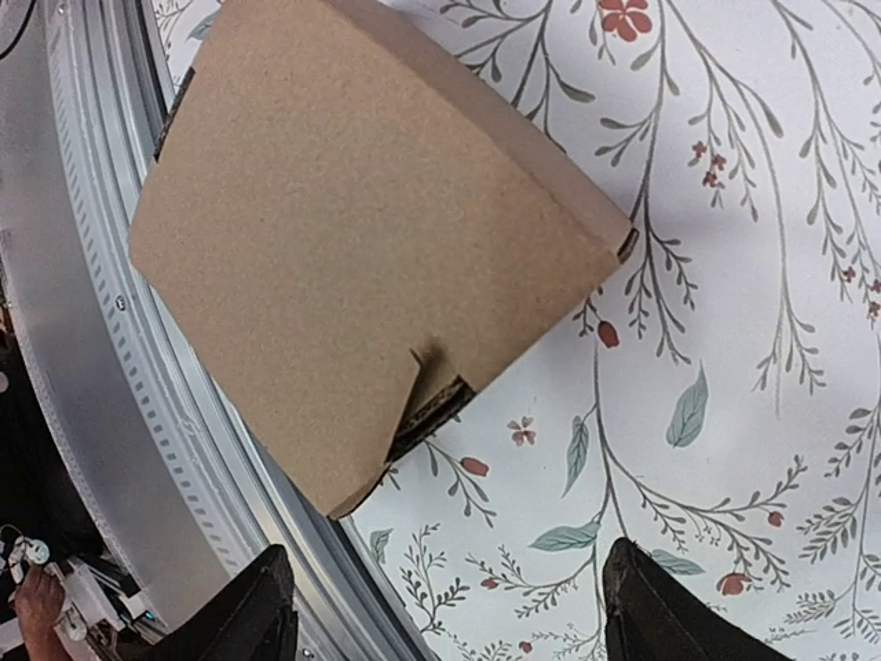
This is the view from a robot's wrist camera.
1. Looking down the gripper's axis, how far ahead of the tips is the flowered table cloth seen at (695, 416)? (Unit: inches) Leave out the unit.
1.6
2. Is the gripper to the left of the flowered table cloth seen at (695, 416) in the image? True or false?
true
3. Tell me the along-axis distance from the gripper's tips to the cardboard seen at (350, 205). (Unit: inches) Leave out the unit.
1.0
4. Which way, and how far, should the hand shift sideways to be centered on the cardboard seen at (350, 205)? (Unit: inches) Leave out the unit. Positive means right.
-0.7
